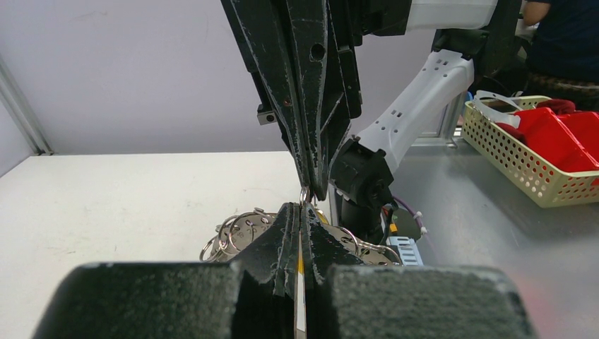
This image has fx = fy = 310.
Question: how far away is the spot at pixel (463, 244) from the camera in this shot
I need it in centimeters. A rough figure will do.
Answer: 48 centimeters.

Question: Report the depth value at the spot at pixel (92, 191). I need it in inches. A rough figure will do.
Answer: 23 inches.

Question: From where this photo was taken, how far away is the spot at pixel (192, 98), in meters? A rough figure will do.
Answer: 0.70 meters.

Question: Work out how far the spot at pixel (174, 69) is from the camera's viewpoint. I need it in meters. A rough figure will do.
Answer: 0.66 meters.

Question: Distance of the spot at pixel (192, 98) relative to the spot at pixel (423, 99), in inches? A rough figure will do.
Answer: 20 inches.

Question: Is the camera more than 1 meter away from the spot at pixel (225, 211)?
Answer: No.

